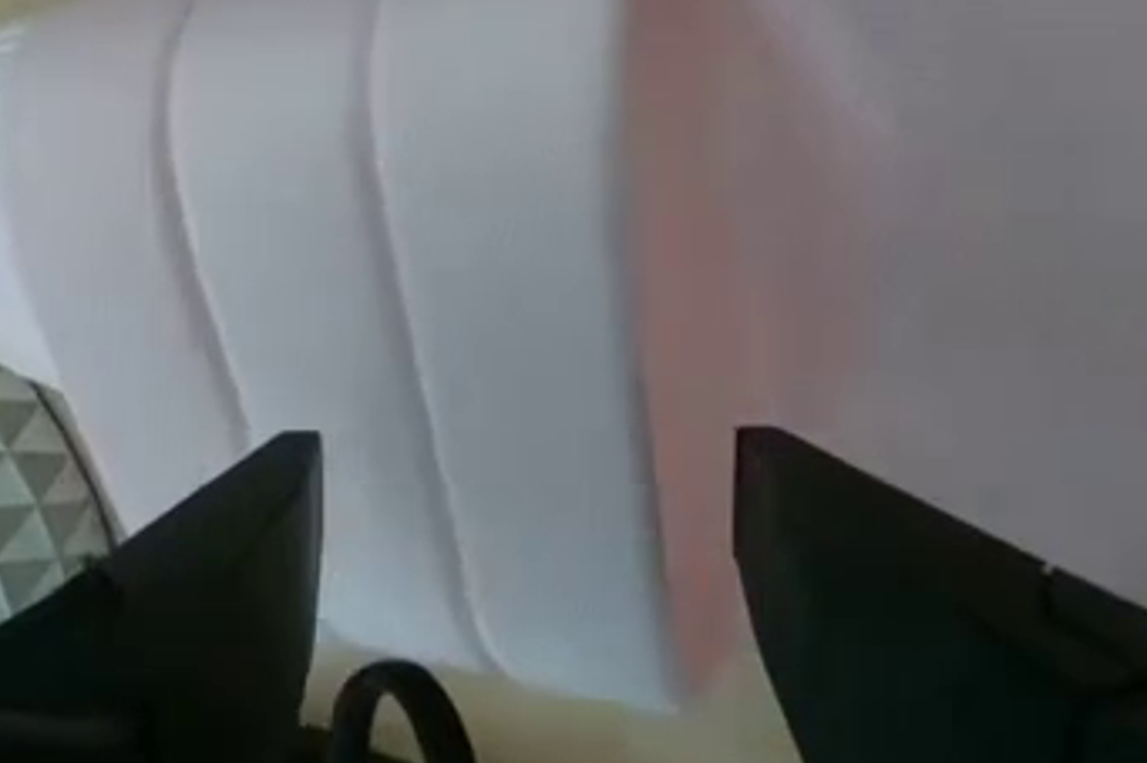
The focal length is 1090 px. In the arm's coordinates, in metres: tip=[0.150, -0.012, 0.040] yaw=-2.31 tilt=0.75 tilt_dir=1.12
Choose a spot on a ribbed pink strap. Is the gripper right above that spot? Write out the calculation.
Ribbed pink strap: pixel (449, 250)
Where the gripper would land: (587, 418)
Offset right in the picture ≈ -0.018 m
Offset up in the picture ≈ 0.015 m
Picture right, in the arm's axes = (cos(yaw), sin(yaw)) = (cos(-2.31), sin(-2.31)) = (-0.674, -0.739)
Picture up, in the arm's axes = (-sin(yaw), cos(yaw)) = (0.739, -0.674)
Move = offset right × picture right + offset up × picture up = -0.018 × (-0.674, -0.739) + 0.015 × (0.739, -0.674) = (0.023, 0.003) m
New position = tip + move = (0.150, -0.012) + (0.023, 0.003) = (0.173, -0.009) m
Distance to move = √(0.023² + 0.003²) = 0.023 m
Lined up (within 0.02 m)? 0.023 ≥ 0.02, so no
